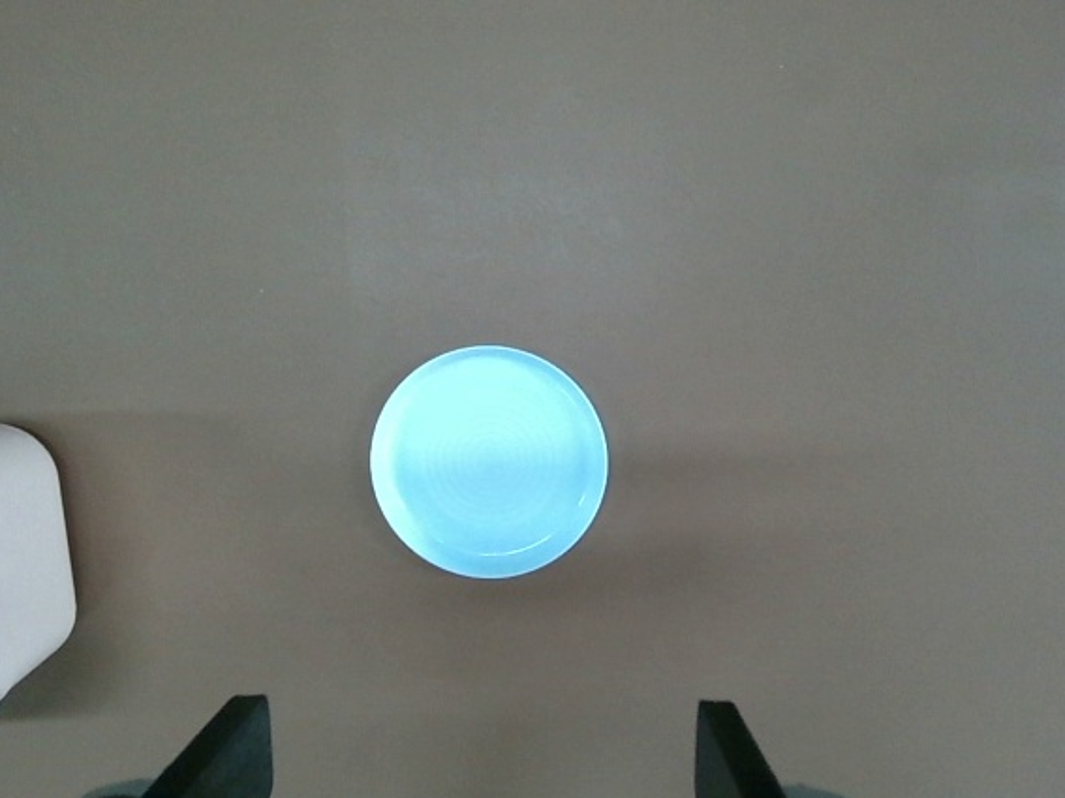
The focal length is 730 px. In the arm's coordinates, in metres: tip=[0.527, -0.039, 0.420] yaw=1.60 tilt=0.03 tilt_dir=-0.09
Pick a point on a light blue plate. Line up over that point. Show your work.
Light blue plate: at (489, 455)
Where the gripper would land: (521, 450)
Offset right in the image: about -0.025 m
Offset up in the image: about -0.003 m
Image right, in the arm's axes = (cos(yaw), sin(yaw)) = (cos(1.60), sin(1.60)) = (-0.029, 1.000)
Image up, in the arm's axes = (-sin(yaw), cos(yaw)) = (-1.000, -0.029)
Move = offset right * image right + offset up * image up = -0.025 * (-0.029, 1.000) + (-0.003) * (-1.000, -0.029) = (0.004, -0.025) m
Goal = tip + move = (0.527, -0.039) + (0.004, -0.025) = (0.531, -0.064) m
Length of the move = sqrt(0.004^2 + (-0.025)^2) = 0.025 m
Already lined up (within 0.02 m)? 0.025 >= 0.02, so no
